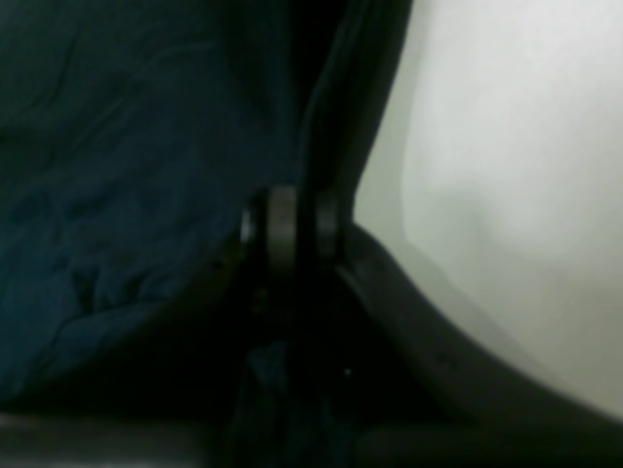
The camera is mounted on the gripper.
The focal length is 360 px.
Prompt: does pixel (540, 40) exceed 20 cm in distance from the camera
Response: Nope

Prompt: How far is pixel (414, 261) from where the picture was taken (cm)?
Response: 11.4 cm

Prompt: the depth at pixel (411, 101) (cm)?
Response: 11.2 cm

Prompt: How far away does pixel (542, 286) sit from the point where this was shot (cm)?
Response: 9.7 cm

